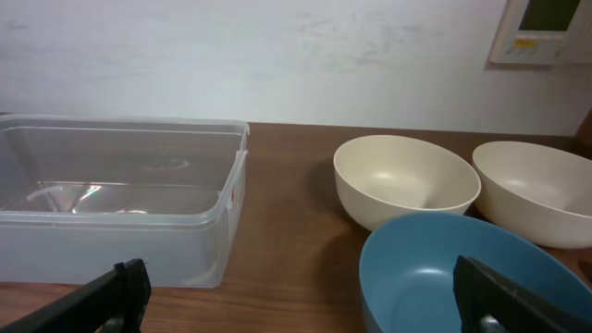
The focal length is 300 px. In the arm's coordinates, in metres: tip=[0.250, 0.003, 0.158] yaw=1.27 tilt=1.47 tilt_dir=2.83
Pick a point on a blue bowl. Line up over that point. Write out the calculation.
Blue bowl: pixel (413, 248)
Spot straight below the gripper: below the image
Offset right in the image: about 0.119 m
Offset up in the image: about 0.143 m
Image right, in the arm's axes = (cos(yaw), sin(yaw)) = (cos(1.27), sin(1.27)) = (0.296, 0.955)
Image up, in the arm's axes = (-sin(yaw), cos(yaw)) = (-0.955, 0.296)
Move = offset right * image right + offset up * image up = 0.119 * (0.296, 0.955) + 0.143 * (-0.955, 0.296) = (-0.101, 0.156) m
Target = tip + move = (0.250, 0.003) + (-0.101, 0.156) = (0.149, 0.159) m
Length of the move = sqrt((-0.101)^2 + 0.156^2) = 0.186 m
Lined up already (within 0.02 m)? 0.186 >= 0.02, so no
